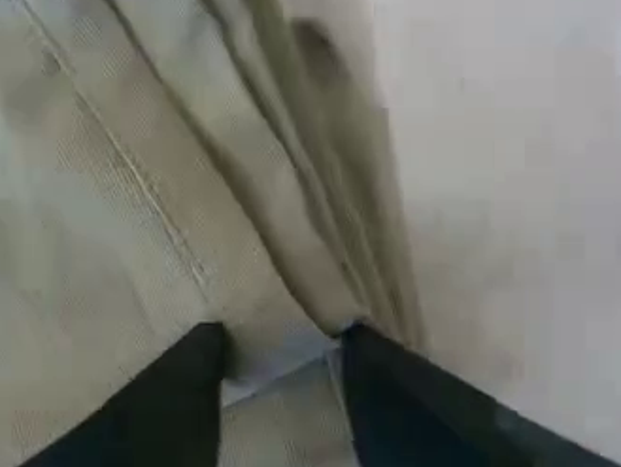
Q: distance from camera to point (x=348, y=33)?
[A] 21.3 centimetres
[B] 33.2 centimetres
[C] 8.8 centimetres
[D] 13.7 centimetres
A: [D] 13.7 centimetres
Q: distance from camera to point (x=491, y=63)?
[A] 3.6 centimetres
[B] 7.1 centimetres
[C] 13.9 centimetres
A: [C] 13.9 centimetres
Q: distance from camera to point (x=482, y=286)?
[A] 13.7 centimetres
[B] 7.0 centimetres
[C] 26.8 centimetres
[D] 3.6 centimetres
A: [A] 13.7 centimetres
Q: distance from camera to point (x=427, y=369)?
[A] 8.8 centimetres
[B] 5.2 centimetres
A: [A] 8.8 centimetres
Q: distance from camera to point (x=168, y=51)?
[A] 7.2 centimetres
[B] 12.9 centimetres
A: [B] 12.9 centimetres
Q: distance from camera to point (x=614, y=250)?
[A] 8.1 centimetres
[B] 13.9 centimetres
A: [B] 13.9 centimetres
